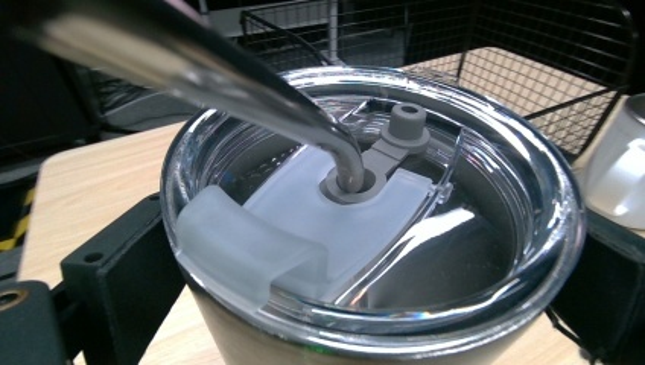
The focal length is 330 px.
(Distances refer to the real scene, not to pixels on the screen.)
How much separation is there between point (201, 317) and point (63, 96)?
1484 mm

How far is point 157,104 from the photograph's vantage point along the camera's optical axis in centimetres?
181.6

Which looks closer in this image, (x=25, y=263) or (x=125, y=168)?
(x=25, y=263)

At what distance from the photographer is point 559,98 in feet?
1.699

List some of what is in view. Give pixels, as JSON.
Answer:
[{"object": "bent metal straw", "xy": [228, 84]}, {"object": "grey rubber grommet", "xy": [379, 165]}]

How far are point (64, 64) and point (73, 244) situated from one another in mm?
1325

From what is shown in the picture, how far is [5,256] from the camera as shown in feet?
3.452

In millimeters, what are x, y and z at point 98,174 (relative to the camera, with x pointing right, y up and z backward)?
(-269, 10, -393)

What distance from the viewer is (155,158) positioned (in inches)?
16.05

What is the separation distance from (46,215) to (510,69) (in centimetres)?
72.2

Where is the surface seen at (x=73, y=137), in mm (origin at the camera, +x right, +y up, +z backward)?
(-1076, 196, -1416)

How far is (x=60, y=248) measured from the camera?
1.021 feet

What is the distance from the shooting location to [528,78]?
57.6cm

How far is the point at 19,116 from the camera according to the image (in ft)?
4.171

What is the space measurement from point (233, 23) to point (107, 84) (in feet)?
2.877

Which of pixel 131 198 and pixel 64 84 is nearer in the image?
pixel 131 198

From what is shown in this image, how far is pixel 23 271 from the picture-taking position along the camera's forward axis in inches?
11.54

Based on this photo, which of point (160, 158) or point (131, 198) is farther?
point (160, 158)
